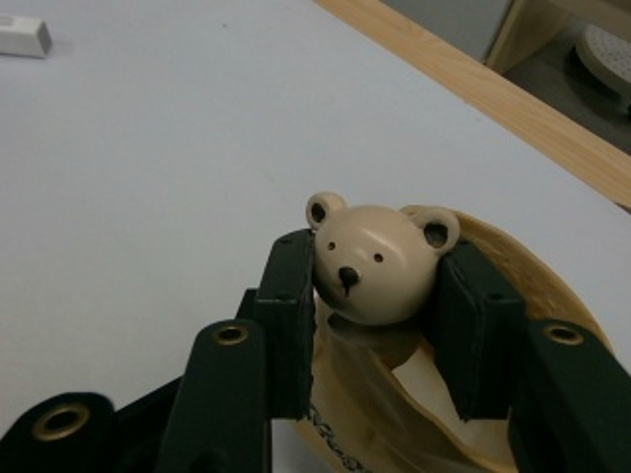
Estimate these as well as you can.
depth reading for the pale counter near column 162, row 178 ... 25.5 centimeters
depth to the spot at column 355, row 77 ... 33.4 centimeters
the spot at column 328, row 85 range from camera ... 32.5 centimeters
range to the spot at column 578, row 229 ... 26.7 centimeters
the spot at column 515, row 67 distance from lens ... 149.7 centimeters
